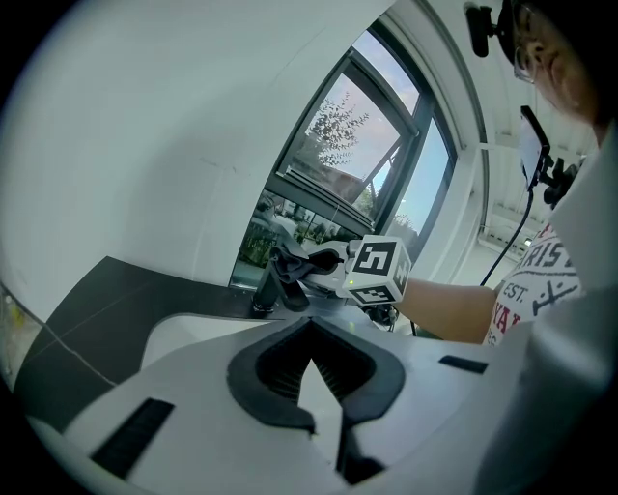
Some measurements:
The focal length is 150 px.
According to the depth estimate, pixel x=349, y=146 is 683 mm from the camera.
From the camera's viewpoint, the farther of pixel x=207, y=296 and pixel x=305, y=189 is pixel x=305, y=189.
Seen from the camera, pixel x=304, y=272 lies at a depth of 264 mm.
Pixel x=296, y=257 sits 264 mm from the camera.
